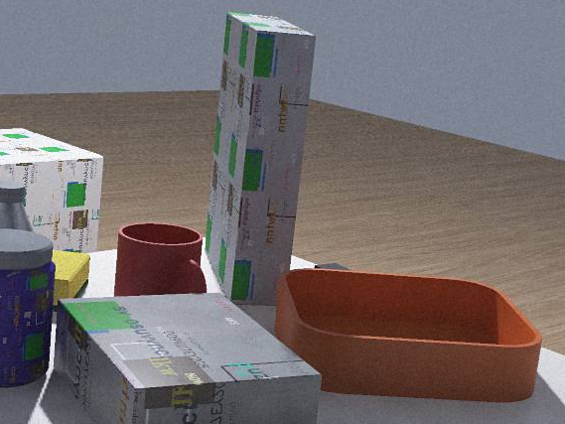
**Question:** Work out how far pixel x=131, y=420 is from the camera's viewpoint. Answer in centimeters.
**Answer:** 83.5

**Question:** i need the depth for the jar @ x=2, y=308
Answer in centimeters.
**Answer:** 94.2

**Question:** Tell me the distance from the viewpoint to the bin @ x=408, y=318. Answer in centimeters.
**Answer:** 122.6

**Question:** Between the box @ x=258, y=155 and pixel x=29, y=254, which is further from where the shot was taken?
**Answer:** box @ x=258, y=155

**Question:** Camera-to-pixel x=434, y=368 range? Answer in centimeters.
**Answer:** 102.7

**Question:** Looking at this photo, what's the depth of pixel x=326, y=325? Answer in centimeters.
**Answer:** 118.9

**Question:** Camera-to-pixel x=450, y=294 range? Answer in centimeters.
**Answer:** 122.4

